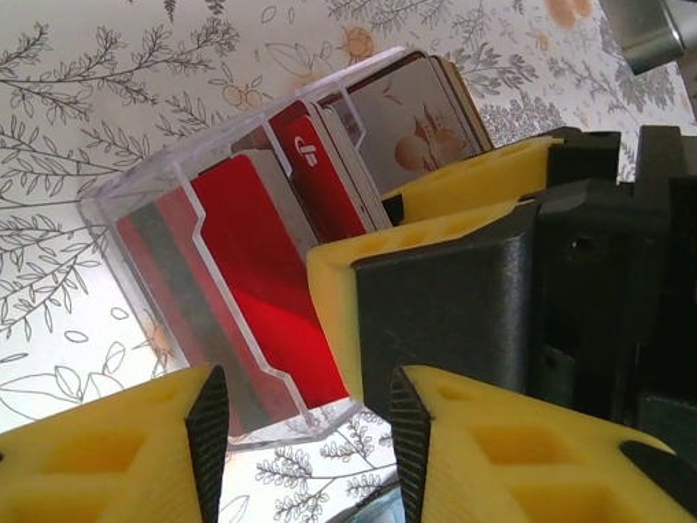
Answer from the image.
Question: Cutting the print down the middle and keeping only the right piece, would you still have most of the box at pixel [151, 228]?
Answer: no

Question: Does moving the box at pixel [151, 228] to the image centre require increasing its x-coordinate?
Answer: yes

